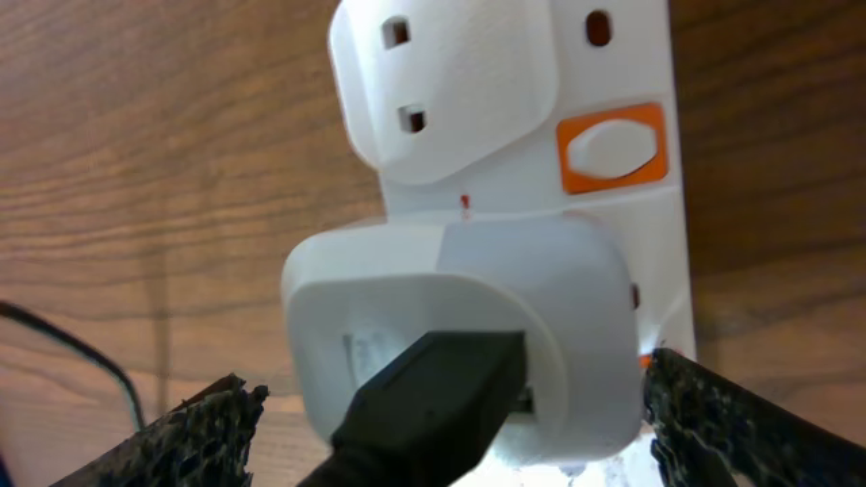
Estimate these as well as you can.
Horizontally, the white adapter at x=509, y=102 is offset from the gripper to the right.
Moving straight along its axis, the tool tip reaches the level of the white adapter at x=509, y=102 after 2.0 centimeters.
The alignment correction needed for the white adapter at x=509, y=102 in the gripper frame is 1.6 centimeters to the right and 6.0 centimeters up.
